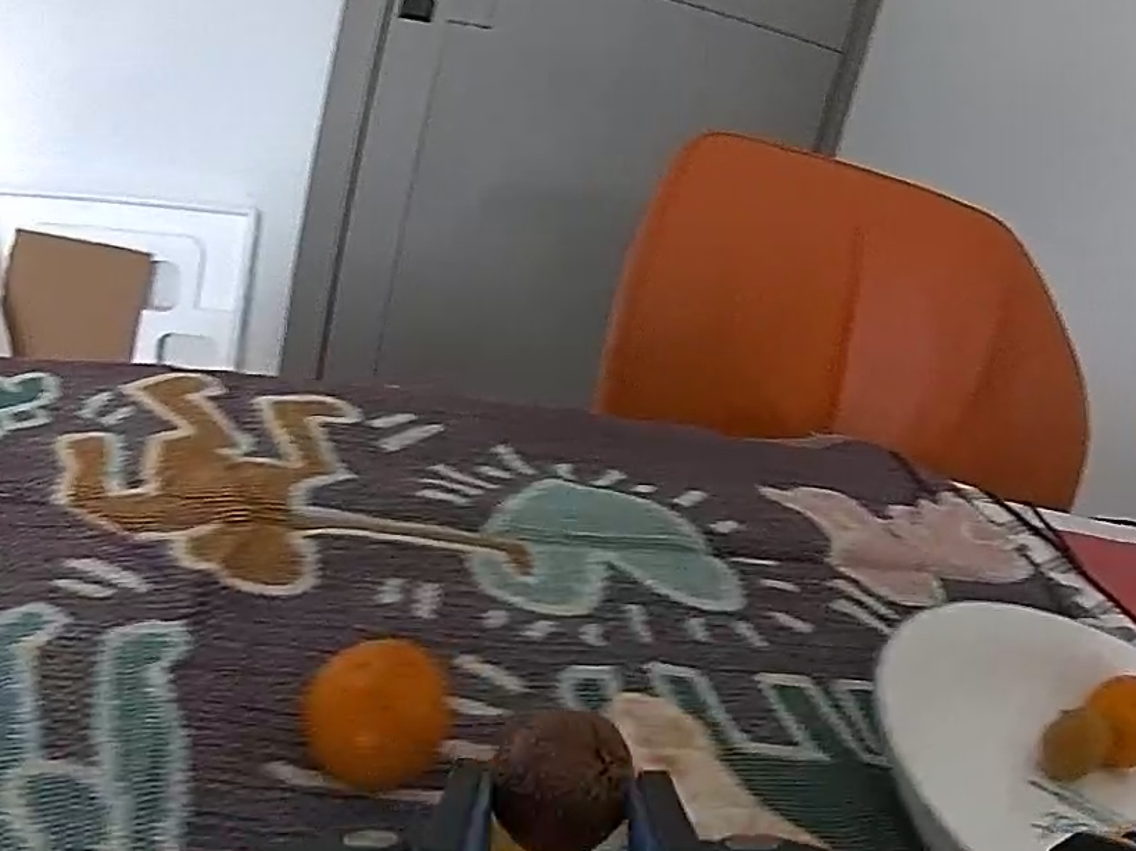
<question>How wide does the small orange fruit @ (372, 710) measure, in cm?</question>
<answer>Approximately 4.0 cm.</answer>
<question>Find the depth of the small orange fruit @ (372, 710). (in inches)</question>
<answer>I'd estimate 10.5 in.</answer>
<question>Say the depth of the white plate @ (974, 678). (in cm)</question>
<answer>Somewhere near 36.9 cm.</answer>
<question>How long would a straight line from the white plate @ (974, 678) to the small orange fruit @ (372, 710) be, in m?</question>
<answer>0.229 m</answer>
